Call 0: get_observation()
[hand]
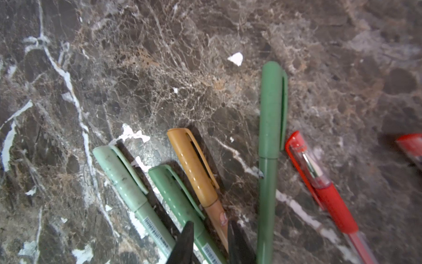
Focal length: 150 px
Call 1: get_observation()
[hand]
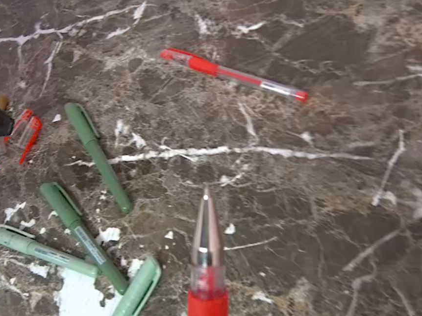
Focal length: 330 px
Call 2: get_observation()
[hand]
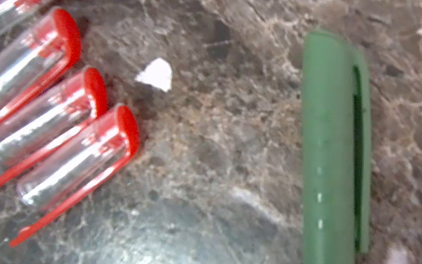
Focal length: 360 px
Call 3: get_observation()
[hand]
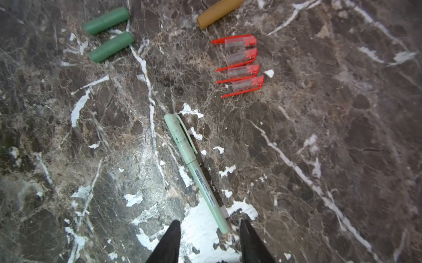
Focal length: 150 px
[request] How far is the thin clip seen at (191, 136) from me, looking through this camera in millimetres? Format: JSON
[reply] {"result_mm": 177}
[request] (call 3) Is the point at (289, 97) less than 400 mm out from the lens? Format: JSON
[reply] {"result": true}
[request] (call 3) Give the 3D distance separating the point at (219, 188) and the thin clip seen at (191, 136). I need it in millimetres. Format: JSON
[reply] {"result_mm": 66}
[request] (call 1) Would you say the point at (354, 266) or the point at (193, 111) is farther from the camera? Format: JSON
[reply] {"result": "point at (193, 111)"}
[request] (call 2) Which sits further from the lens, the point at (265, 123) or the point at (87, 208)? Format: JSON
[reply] {"result": "point at (87, 208)"}
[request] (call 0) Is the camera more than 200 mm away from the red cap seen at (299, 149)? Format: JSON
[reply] {"result": false}
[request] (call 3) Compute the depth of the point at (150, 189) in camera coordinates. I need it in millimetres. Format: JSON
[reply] {"result_mm": 178}
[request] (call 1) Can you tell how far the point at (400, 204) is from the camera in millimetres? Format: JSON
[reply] {"result_mm": 223}
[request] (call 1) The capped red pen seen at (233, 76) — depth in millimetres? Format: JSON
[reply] {"result_mm": 293}
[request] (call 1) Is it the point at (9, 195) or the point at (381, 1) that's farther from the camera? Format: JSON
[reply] {"result": "point at (9, 195)"}
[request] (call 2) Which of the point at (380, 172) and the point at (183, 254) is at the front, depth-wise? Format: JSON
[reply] {"result": "point at (380, 172)"}
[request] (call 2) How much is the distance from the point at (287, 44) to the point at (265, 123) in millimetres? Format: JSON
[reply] {"result_mm": 22}
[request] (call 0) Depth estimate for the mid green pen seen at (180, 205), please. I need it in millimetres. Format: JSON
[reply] {"result_mm": 109}
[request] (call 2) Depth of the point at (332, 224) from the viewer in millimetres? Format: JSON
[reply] {"result_mm": 85}
